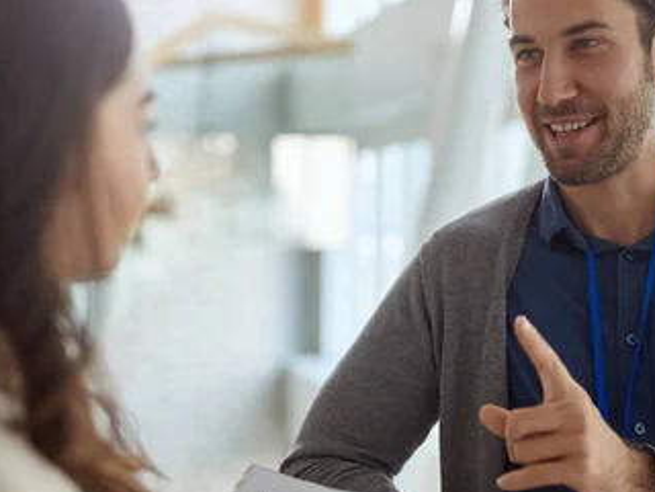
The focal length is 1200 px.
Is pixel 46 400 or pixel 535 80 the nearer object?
pixel 46 400

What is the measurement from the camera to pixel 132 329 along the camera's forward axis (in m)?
6.96

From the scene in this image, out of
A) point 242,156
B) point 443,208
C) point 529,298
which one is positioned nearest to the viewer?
point 529,298

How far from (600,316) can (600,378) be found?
9cm

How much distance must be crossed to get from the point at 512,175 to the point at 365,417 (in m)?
3.47

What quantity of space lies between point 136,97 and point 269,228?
6.68 meters

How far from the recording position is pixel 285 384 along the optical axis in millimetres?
7596

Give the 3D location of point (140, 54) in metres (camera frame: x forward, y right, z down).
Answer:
(0.94, -0.14, -0.15)

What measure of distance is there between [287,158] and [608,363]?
241 inches

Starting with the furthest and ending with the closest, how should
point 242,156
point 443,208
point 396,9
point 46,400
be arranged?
point 242,156, point 396,9, point 443,208, point 46,400

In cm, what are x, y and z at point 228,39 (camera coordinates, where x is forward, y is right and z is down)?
(750, -61, -127)

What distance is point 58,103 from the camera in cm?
83

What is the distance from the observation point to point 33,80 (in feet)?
2.70

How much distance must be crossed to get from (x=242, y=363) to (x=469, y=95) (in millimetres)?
3205

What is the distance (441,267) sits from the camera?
5.94 ft

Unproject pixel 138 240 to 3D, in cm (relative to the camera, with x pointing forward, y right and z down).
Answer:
(686, -107, -3)

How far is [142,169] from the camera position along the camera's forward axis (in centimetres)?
93

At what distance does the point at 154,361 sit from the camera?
709 centimetres

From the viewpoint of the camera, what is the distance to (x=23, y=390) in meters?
0.83

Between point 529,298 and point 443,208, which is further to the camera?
point 443,208

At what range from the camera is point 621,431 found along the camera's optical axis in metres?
1.65

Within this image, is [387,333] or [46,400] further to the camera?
[387,333]

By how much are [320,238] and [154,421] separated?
5.04 feet
